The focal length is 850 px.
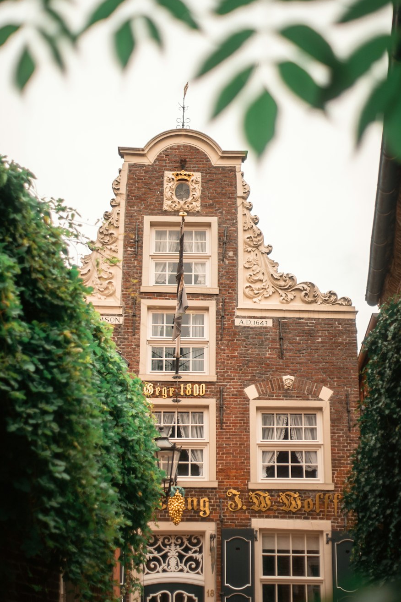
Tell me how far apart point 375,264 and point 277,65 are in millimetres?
11420

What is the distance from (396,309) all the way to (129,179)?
890cm

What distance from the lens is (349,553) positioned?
47.4 feet

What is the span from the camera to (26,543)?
5.72 metres

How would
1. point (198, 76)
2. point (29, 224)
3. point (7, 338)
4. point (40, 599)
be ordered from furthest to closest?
1. point (40, 599)
2. point (29, 224)
3. point (7, 338)
4. point (198, 76)

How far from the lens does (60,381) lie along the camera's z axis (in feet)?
19.7

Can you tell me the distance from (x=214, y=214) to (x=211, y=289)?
5.26 feet

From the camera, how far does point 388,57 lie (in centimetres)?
128

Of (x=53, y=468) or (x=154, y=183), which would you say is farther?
(x=154, y=183)

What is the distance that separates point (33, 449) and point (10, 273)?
120 centimetres

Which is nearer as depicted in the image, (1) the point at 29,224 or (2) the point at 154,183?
(1) the point at 29,224

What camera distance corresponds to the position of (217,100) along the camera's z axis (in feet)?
4.18

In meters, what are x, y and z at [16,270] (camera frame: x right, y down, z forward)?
(-1.14, -0.19, 5.26)

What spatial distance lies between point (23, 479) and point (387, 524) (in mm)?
5003

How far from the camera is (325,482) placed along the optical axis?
1528 centimetres

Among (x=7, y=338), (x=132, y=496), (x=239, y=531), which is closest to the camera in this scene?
(x=7, y=338)

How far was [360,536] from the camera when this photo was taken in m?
9.90

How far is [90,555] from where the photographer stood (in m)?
6.93

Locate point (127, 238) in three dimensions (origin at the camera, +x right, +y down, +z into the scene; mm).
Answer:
(-1415, -1227, 16558)

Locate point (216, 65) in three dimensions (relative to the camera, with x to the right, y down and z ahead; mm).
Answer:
(24, -359, 1295)

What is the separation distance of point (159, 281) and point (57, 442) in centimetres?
1047

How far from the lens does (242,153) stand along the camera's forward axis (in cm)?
1659

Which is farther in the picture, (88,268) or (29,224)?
(88,268)
